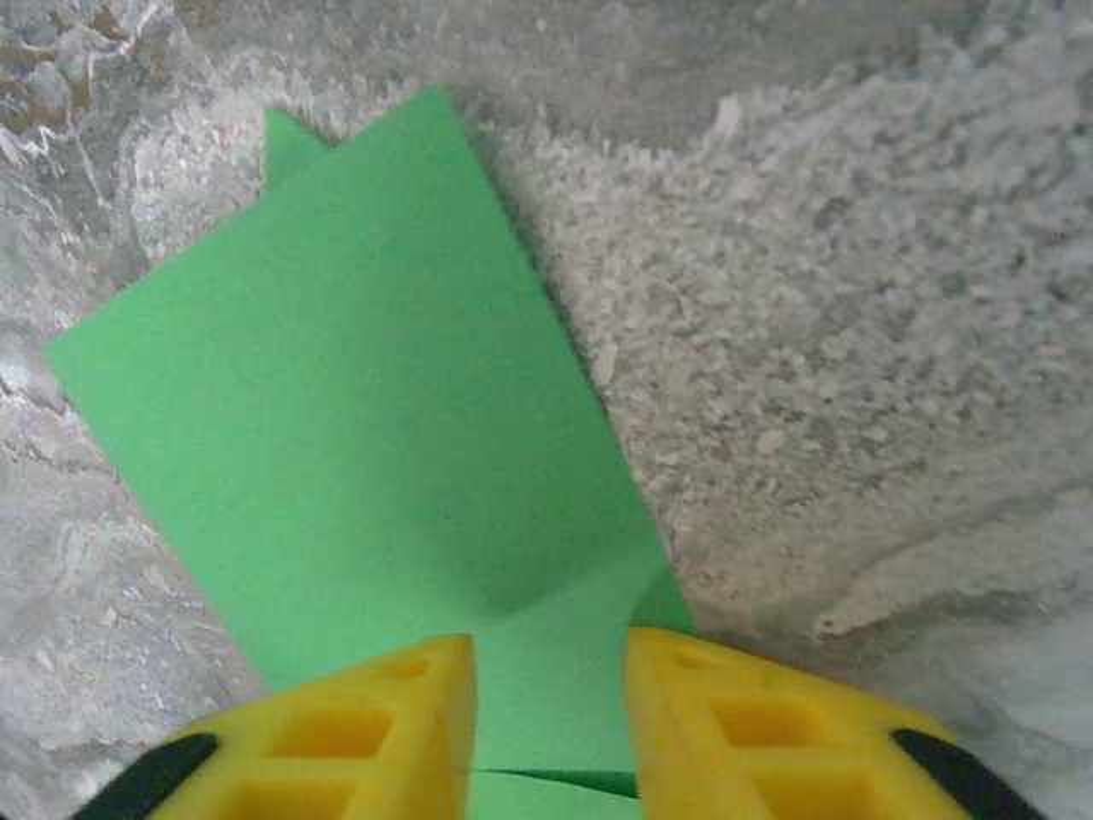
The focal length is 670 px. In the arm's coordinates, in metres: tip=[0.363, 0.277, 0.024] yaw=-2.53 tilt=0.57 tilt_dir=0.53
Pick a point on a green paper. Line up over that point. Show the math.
Green paper: pixel (344, 402)
Going straight down, the gripper lands at: (569, 647)
Gap right in the picture ≈ -0.035 m
Gap up in the picture ≈ 0.033 m
Picture right, in the arm's axes = (cos(yaw), sin(yaw)) = (cos(-2.53), sin(-2.53)) = (-0.819, -0.574)
Picture up, in the arm's axes = (-sin(yaw), cos(yaw)) = (0.574, -0.819)
Move = gap right × picture right + gap up × picture up = -0.035 × (-0.819, -0.574) + 0.033 × (0.574, -0.819) = (0.048, -0.007) m
New position = tip + move = (0.363, 0.277) + (0.048, -0.007) = (0.411, 0.270) m
Length of the move = √(0.048² + (-0.007)²) = 0.049 m
Already lined up (within 0.02 m)? 0.049 ≥ 0.02, so no
